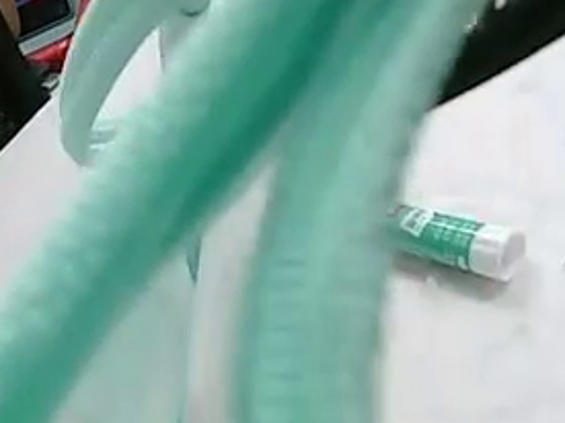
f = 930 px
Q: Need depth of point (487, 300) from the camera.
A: 36.3cm
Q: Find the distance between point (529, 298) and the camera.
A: 35.7cm
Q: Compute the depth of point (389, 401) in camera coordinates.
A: 34.8cm
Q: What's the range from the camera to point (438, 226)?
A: 36.6cm
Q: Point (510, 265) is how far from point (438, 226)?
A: 2.9cm
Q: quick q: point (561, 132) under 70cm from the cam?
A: Yes
